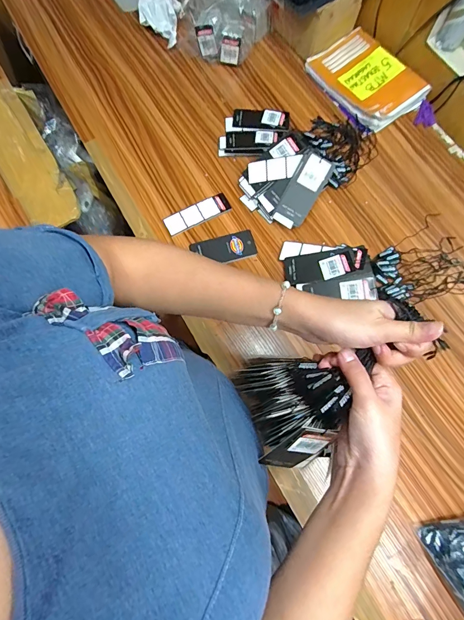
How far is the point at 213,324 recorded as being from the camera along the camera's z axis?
551 millimetres

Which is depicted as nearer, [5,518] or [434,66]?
[5,518]

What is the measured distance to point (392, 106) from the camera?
656 mm

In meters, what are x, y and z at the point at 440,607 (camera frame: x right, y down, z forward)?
(0.277, 0.395, 0.441)

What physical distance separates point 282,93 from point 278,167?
0.236 m

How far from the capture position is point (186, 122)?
2.194 ft

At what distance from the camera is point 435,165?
64.8cm

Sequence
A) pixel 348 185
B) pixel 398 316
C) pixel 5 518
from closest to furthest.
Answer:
pixel 5 518
pixel 398 316
pixel 348 185

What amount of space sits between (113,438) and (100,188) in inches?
27.73

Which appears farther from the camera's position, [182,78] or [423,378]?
[182,78]

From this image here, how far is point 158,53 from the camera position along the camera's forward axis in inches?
28.88

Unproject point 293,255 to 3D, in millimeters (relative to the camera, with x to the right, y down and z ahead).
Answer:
(103, -91, 574)

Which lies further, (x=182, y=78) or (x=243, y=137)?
(x=182, y=78)

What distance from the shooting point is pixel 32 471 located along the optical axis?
5.80 inches

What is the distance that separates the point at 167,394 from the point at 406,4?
82.8 centimetres

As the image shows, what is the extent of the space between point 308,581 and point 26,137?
842 mm

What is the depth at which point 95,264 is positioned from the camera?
0.286 m

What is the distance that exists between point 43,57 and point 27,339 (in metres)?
0.847

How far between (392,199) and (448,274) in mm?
169

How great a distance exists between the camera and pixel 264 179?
0.593m

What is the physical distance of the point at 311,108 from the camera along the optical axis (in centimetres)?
68.6

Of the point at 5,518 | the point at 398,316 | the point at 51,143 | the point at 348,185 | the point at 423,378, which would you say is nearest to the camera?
the point at 5,518

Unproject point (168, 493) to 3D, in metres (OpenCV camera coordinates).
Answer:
(-0.037, 0.106, 0.192)
